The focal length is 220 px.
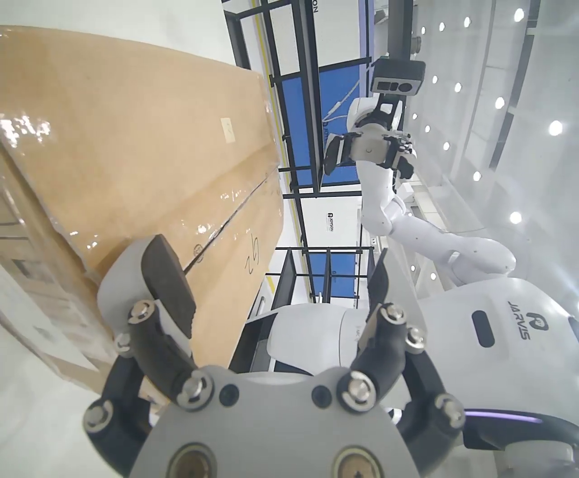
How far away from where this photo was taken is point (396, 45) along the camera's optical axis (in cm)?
69.6

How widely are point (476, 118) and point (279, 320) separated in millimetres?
4980

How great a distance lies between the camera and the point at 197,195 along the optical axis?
6.00 inches

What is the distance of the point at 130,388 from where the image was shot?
74mm

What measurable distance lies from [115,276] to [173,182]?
0.070m

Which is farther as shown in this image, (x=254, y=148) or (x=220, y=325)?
(x=254, y=148)

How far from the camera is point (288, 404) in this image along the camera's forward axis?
0.053 metres

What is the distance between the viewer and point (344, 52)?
224.4 centimetres

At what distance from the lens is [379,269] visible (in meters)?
0.111

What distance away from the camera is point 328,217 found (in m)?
3.591

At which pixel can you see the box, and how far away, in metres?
[135, 149], 0.103 metres

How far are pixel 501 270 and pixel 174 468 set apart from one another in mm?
667

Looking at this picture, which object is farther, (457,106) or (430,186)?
(430,186)

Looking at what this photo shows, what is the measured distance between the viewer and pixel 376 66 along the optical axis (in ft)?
0.940

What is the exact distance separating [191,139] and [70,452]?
0.339 m

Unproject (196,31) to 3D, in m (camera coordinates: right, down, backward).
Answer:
(-0.151, -0.394, -0.379)

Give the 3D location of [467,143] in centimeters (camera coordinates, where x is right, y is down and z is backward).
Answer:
(343.9, -178.5, -368.9)

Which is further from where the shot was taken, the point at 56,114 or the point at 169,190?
the point at 169,190
